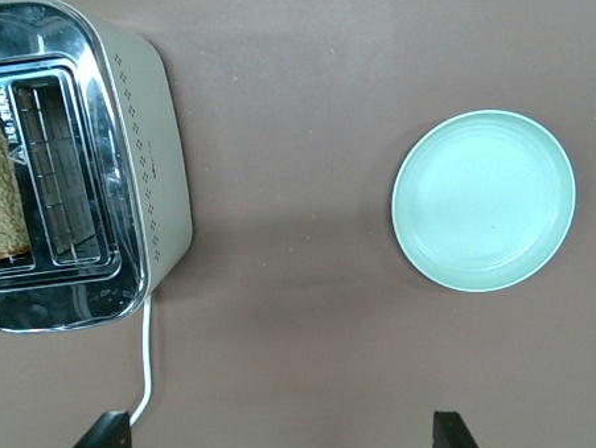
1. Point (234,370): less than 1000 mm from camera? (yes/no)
Yes.
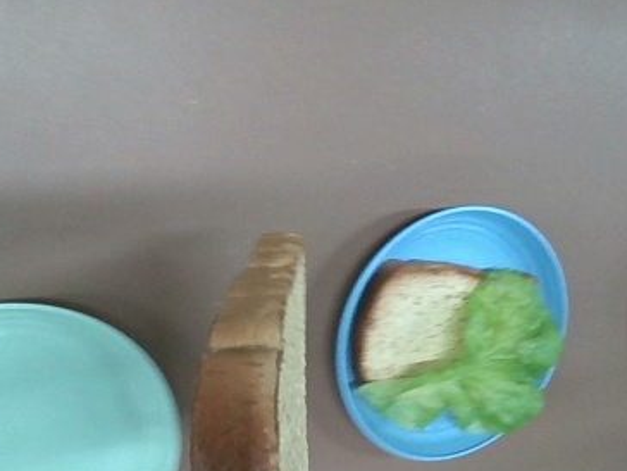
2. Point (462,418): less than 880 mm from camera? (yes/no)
Yes.
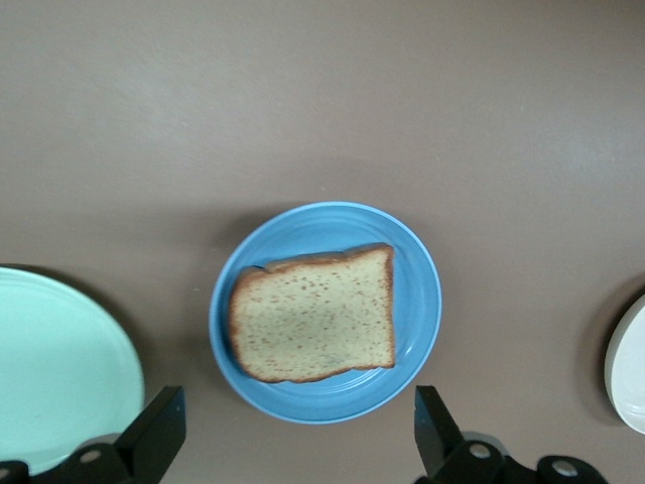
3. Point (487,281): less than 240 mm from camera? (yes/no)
No.
